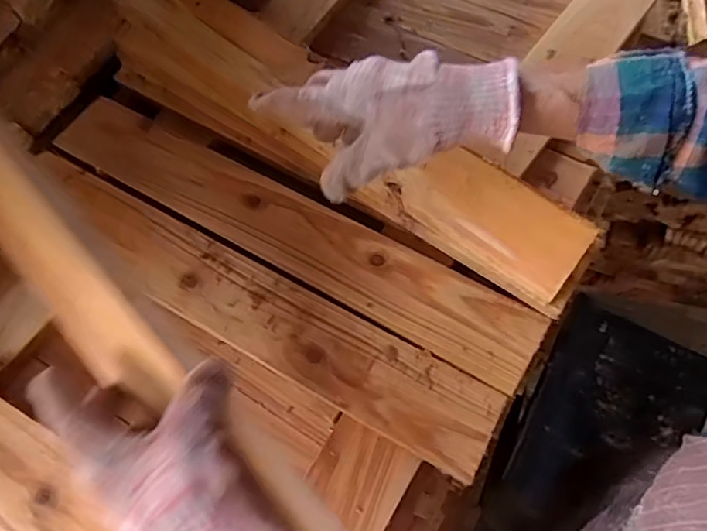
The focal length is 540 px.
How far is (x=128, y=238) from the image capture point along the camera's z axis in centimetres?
49.9

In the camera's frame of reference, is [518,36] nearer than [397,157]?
No

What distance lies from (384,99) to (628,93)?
149 millimetres

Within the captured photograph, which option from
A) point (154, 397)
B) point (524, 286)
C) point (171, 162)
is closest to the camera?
point (154, 397)

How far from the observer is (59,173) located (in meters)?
0.533

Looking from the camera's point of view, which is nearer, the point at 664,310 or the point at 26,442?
the point at 26,442

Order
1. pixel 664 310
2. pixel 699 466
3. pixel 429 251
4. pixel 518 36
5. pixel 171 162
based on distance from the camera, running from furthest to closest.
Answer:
pixel 664 310, pixel 518 36, pixel 171 162, pixel 429 251, pixel 699 466

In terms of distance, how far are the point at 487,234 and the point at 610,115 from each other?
11.8cm

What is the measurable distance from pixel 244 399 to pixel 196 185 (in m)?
0.205

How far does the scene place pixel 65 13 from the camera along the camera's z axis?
0.579 m

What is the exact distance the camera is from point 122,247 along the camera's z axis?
1.627ft

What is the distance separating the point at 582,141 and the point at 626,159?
3.0 cm

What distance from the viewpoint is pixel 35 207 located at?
369 mm

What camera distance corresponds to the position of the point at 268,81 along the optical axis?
490 millimetres

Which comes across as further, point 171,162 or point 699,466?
point 171,162

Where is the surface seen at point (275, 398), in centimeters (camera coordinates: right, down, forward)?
(-6.7, 11.4, 46.6)

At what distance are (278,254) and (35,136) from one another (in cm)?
28.8

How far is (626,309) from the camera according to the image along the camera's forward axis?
194.5 cm

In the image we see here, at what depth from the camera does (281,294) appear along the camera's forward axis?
465 mm

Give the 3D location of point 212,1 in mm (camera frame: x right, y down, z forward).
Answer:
(-139, -260, 535)

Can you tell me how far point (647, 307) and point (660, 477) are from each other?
1.801 m

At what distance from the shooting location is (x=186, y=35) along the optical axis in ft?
1.713

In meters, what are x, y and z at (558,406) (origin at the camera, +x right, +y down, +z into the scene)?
(0.467, 0.322, 1.241)
